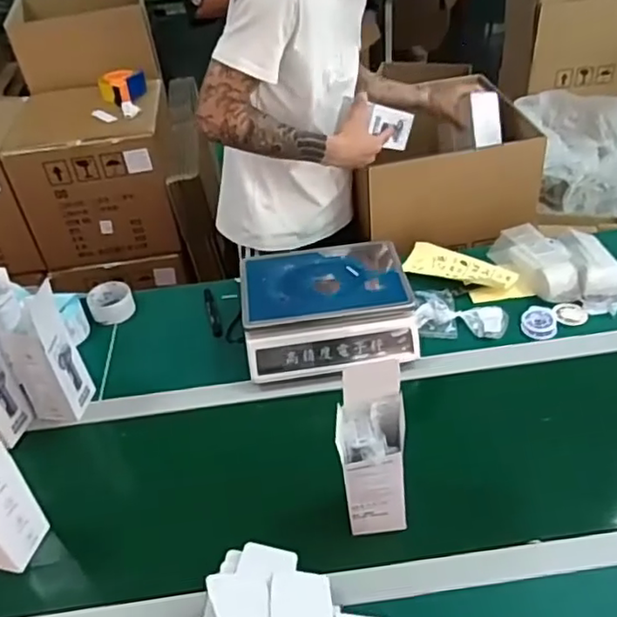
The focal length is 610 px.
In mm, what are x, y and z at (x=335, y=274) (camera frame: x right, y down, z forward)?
(46, -60, 1063)

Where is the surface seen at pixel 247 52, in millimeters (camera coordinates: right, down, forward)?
(-100, -416, 998)

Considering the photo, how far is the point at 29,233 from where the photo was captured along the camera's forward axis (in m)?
1.665

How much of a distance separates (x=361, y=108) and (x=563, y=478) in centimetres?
75.7

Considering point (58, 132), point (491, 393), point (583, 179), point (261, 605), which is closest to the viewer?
point (261, 605)

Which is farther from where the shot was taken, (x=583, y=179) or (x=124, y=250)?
(x=583, y=179)

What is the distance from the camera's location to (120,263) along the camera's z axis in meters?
1.791

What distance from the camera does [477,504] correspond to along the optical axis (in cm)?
124.8

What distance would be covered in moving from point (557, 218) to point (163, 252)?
1242 mm

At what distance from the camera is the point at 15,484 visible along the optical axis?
2.528ft

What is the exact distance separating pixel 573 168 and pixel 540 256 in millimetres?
1008

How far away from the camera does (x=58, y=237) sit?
167.4cm

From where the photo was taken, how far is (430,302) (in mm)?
1128

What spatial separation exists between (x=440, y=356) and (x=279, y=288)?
29.0 cm

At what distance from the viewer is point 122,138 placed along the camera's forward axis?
61.79 inches

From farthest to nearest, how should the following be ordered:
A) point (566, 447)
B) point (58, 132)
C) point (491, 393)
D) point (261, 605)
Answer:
point (58, 132), point (491, 393), point (566, 447), point (261, 605)

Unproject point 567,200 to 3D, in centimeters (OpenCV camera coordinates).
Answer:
(89.7, -37.2, 212.4)

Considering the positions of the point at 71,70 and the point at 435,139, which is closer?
the point at 435,139

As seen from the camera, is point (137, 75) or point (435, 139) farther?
point (137, 75)

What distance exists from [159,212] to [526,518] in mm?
1169

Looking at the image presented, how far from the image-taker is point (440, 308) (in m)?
1.113

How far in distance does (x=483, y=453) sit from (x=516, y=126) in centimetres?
70.3

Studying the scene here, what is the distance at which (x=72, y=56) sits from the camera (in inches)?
70.95
